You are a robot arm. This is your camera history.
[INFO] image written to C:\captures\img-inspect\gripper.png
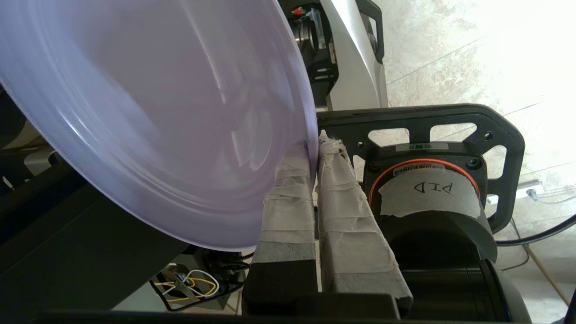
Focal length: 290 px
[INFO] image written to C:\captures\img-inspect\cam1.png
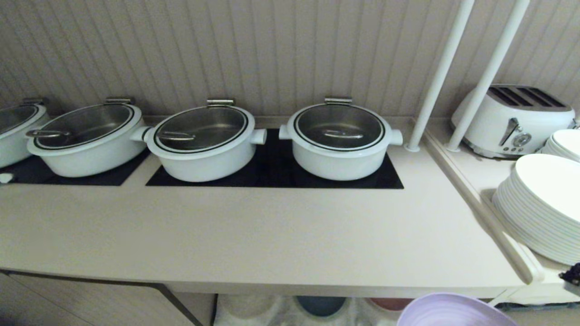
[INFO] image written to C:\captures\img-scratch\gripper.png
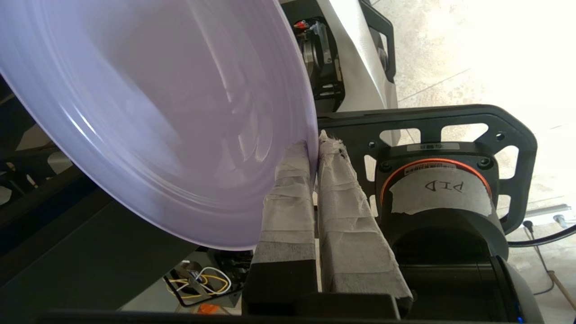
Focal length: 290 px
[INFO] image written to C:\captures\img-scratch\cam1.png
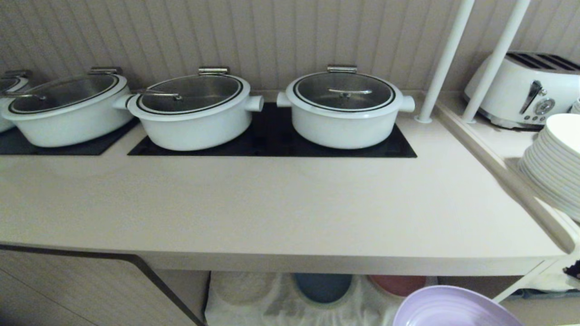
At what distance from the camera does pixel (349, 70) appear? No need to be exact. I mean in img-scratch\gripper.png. About 73 centimetres from the camera.
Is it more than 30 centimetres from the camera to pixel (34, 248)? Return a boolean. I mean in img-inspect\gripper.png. false
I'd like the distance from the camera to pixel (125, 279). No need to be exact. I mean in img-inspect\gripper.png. 28 centimetres, roughly.
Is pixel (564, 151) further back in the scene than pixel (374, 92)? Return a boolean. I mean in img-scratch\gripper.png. true
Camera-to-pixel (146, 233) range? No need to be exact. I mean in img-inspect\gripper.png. Estimated at 29 centimetres.
